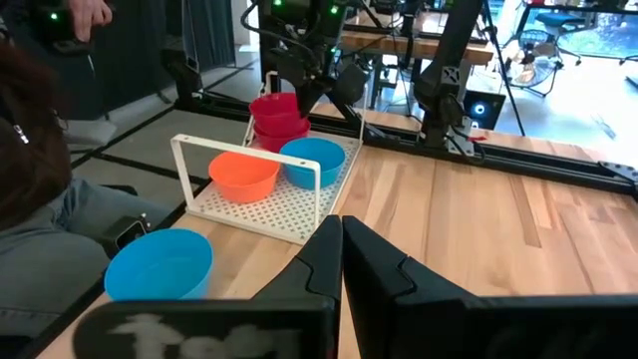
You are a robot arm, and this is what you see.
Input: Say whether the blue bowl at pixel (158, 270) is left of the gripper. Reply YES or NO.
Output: YES
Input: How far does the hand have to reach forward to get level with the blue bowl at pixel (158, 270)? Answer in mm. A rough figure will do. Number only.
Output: 253
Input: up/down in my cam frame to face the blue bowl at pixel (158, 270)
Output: down
